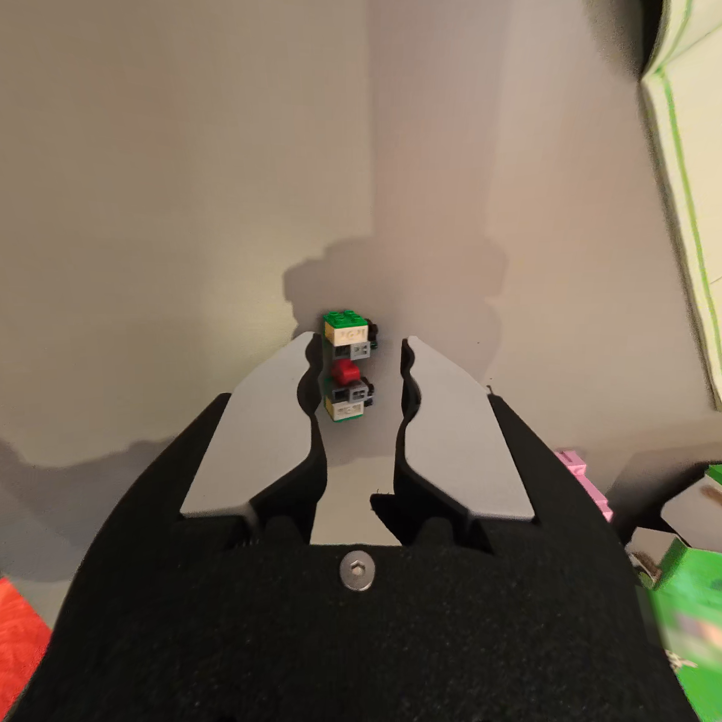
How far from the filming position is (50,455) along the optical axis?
176 millimetres

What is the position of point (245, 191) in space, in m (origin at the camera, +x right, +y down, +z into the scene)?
(-0.048, -0.070, 0.125)

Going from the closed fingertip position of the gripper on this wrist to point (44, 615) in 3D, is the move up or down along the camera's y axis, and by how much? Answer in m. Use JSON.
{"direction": "down", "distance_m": 0.213}

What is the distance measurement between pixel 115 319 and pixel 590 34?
22.6cm

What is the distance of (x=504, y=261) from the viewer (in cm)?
14.4

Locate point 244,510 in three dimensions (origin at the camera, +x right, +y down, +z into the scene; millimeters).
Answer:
(-24, 30, 62)

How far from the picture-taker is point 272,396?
0.298 feet

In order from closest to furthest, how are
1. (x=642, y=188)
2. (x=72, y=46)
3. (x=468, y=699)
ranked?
(x=468, y=699), (x=72, y=46), (x=642, y=188)

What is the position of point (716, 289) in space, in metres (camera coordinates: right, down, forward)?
(0.180, -0.036, 0.153)

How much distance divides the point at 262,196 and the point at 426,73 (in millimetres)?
77

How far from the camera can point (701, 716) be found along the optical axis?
0.21 m

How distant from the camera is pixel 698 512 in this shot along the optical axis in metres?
0.20

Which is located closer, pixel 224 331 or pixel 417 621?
pixel 417 621

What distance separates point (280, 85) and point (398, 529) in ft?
0.83

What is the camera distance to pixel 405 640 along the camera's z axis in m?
0.04

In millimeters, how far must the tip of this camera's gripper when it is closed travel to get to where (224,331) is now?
69

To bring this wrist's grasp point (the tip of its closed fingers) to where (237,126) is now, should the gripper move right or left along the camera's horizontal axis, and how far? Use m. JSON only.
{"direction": "left", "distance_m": 0.047}

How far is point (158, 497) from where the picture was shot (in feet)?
0.21

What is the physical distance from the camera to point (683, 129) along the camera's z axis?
0.400 feet

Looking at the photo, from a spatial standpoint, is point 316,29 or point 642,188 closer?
point 316,29

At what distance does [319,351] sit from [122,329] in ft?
0.34

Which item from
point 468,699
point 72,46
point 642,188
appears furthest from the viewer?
point 642,188

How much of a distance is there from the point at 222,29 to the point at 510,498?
16.8 centimetres

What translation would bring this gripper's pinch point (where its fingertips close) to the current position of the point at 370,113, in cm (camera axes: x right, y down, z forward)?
(0.3, -8.5, -2.7)

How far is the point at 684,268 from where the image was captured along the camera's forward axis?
5.87 inches

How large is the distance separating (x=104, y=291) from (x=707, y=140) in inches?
10.51
